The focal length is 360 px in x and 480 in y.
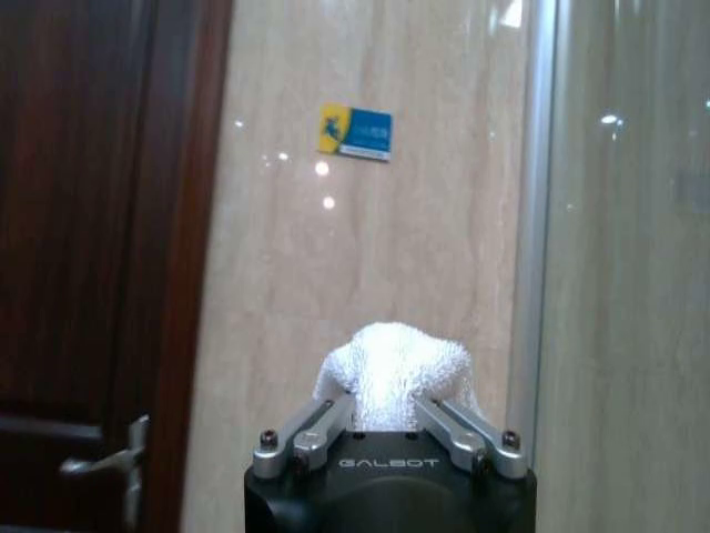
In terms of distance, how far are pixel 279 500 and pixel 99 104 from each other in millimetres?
786

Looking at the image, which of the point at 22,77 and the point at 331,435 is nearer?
the point at 331,435

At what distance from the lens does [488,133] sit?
0.613 meters

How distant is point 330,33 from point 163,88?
0.333 metres

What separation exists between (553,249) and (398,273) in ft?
0.801

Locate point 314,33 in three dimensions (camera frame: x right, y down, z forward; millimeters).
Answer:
(-75, -302, 606)

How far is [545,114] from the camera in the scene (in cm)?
58.5

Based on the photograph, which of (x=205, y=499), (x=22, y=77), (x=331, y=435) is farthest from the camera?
(x=22, y=77)

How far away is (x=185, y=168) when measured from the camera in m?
0.567

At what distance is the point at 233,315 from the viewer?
22.57 inches

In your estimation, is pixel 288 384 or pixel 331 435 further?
pixel 288 384

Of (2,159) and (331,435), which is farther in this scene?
(2,159)

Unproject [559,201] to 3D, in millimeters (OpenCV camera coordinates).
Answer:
(319, -86, 572)

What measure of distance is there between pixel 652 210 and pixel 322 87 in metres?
0.615

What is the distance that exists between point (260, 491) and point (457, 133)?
58.1cm

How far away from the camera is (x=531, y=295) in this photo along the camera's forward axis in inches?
22.16

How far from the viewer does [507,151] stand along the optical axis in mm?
613

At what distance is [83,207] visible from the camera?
663 mm

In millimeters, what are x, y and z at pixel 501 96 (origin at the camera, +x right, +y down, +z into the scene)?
(246, -228, 618)

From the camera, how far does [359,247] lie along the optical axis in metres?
0.589

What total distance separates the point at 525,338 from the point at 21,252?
0.889 m

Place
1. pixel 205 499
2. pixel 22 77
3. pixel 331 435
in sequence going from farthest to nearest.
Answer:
1. pixel 22 77
2. pixel 205 499
3. pixel 331 435

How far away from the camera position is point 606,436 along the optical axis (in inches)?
23.18
